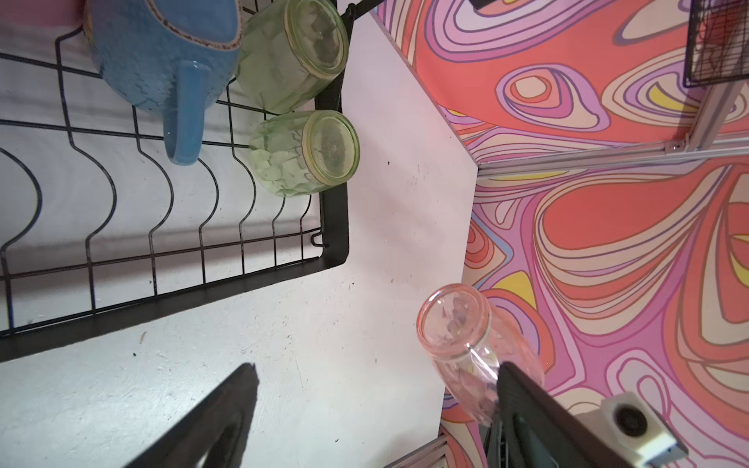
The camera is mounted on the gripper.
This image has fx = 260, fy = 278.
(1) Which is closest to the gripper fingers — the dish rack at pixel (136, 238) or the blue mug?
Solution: the blue mug
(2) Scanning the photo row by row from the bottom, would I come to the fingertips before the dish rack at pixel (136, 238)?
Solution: yes
